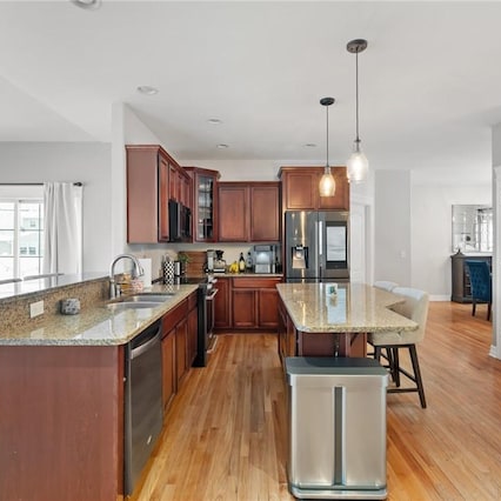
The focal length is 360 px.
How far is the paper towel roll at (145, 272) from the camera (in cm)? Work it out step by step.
Edge pixels: (144, 257), (148, 286)
True span ≈ 29.3 cm
Span in the image = √((148 - 144)² + (286 - 257)²) = 29 px
Depth = focal length × true span / span in the image = 360 × 29.3 / 29 = 363.7 cm
